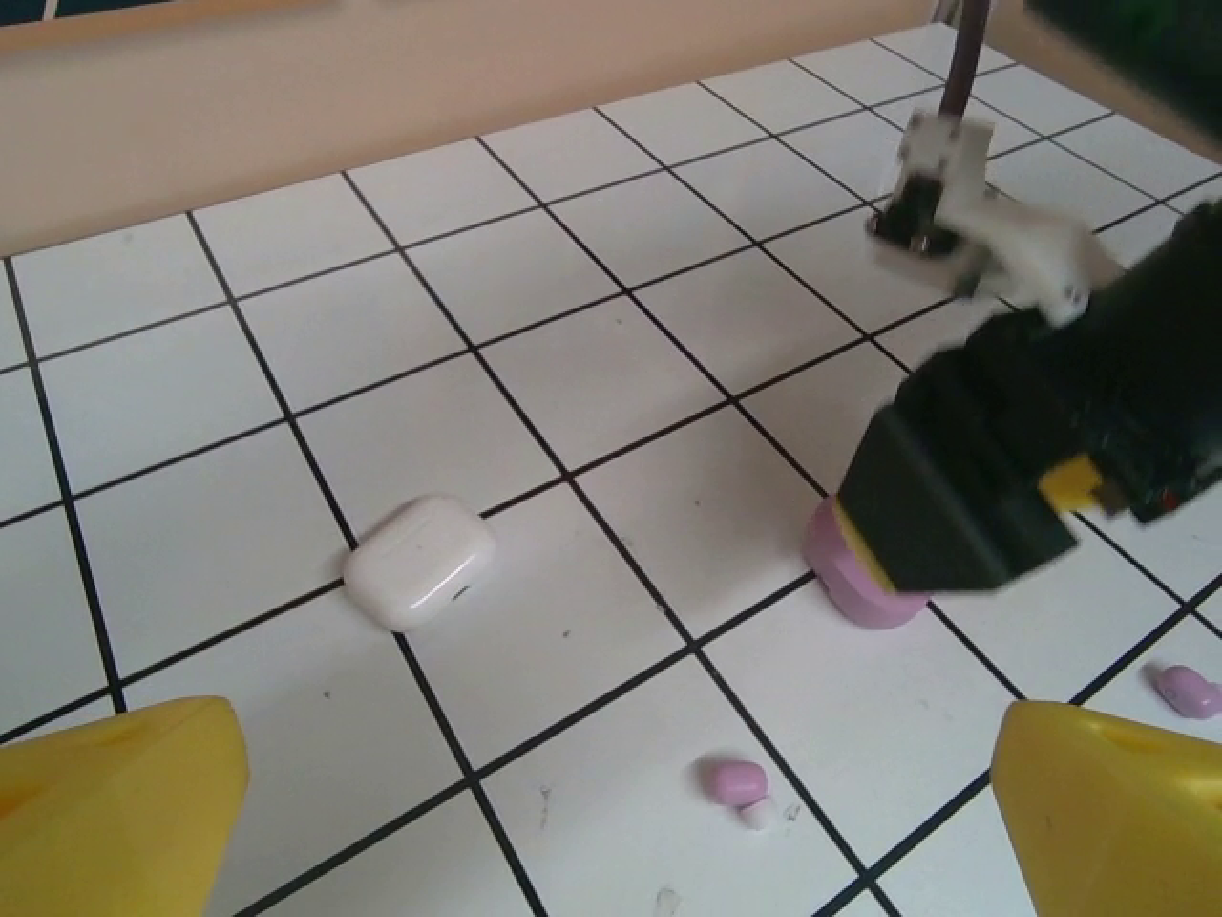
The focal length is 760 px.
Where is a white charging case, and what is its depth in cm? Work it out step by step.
Location: (434, 545)
Endpoints: (368, 612), (469, 511)
Size in pixels = √((469 - 368)² + (612 - 511)²) = 143 px
Physical size ≈ 5.7 cm
Distance = focal length × physical size / size in pixels = 760 × 5.7 / 143 = 30.3 cm
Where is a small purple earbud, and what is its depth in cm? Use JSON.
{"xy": [1194, 698], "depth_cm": 29.4}
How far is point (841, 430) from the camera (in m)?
0.385
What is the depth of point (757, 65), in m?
0.661
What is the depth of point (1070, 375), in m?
0.196
